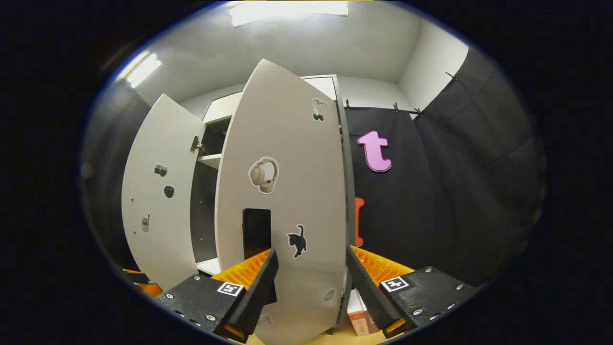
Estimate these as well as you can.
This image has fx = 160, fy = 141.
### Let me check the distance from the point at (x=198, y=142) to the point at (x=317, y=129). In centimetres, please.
~43.0 centimetres

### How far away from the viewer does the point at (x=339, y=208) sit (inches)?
I'd say 11.6 inches.

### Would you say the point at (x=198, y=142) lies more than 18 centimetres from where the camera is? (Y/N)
Y

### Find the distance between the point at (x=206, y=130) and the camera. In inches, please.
Roughly 18.5 inches.

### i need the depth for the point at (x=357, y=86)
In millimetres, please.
The point at (x=357, y=86) sits about 1596 millimetres away.

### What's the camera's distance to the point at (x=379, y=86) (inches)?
Close to 61.6 inches.

